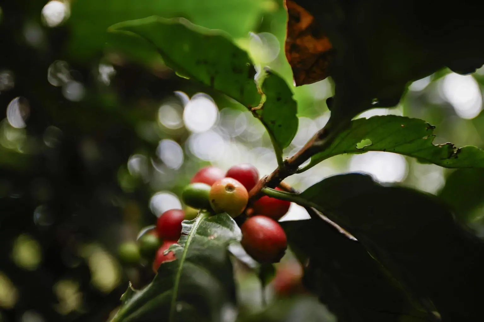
How wide is the thin branch at [299, 158], so I know how far to open the claw (centimetres)? approximately 0.3 cm
How long is the green stem at [289, 197] physically (centimetres)? approximately 1.9 cm
What's the as-the-crow-flies distance from the cluster of coffee cherries at [219, 201] to the green leaf at [219, 69] (centimetres)? approximately 4.0 cm
Not the length, the width: how wide is the green stem at [289, 197] (centimetres)? approximately 0.3 cm
length the cluster of coffee cherries at [219, 201] please
In centimetres, please. approximately 5.8 cm
